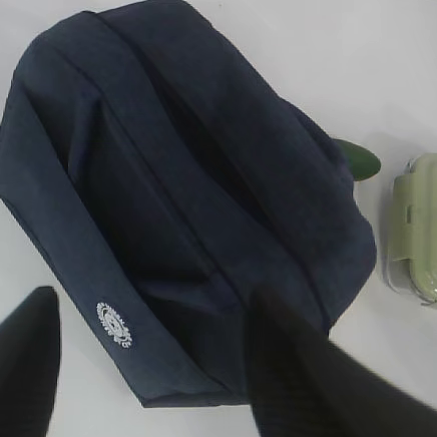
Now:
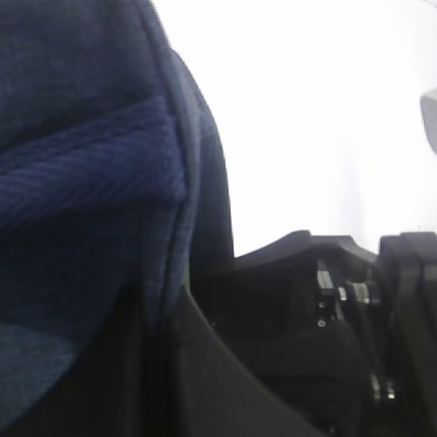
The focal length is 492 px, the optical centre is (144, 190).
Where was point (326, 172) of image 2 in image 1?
out of view
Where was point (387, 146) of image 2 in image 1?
out of view
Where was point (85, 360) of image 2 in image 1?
on the gripper
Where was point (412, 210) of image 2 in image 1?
out of view
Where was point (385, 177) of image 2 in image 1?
out of view
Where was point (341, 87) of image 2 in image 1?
out of view
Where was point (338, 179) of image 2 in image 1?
out of view
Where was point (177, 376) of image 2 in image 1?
on the gripper
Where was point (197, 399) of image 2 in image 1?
on the gripper
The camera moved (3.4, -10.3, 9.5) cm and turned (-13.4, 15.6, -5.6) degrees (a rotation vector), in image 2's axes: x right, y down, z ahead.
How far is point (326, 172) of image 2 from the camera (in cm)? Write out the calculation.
In image 1: out of view, so can't triangulate
Estimated depth: about 54.0 cm
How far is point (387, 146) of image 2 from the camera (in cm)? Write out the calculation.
In image 1: out of view, so can't triangulate
Estimated depth: about 60.3 cm
